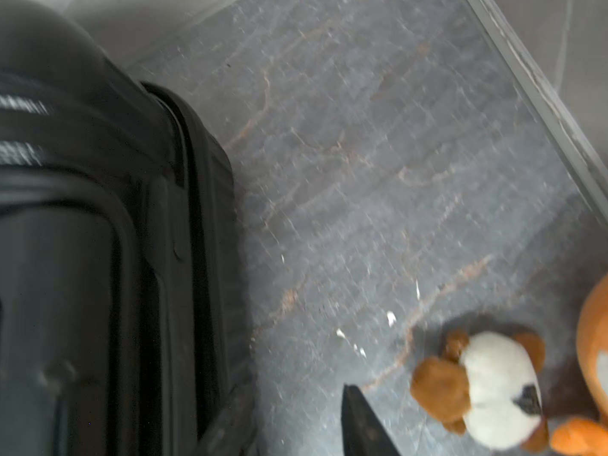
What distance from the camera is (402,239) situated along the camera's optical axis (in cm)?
27.0

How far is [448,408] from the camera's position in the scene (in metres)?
0.208

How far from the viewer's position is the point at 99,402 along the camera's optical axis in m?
0.110

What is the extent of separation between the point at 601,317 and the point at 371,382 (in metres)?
0.165

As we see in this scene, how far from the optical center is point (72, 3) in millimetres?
316

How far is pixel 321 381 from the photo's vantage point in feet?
0.861

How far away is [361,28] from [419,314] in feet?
0.928

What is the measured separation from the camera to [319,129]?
304 millimetres

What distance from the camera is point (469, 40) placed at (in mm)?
289

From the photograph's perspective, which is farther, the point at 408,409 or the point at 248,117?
the point at 248,117

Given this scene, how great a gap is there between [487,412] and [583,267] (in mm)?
140

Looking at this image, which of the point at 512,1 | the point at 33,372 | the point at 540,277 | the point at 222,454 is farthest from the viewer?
the point at 512,1

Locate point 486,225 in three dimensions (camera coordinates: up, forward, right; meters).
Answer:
(0.002, 0.258, 0.163)

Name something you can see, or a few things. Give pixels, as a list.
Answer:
- zippers [191,207]

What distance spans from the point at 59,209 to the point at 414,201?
25.8 cm

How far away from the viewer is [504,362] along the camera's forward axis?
0.210 m

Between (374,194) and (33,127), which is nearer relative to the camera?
(33,127)

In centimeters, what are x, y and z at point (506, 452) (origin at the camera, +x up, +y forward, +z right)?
(-16.5, 22.5, 16.0)
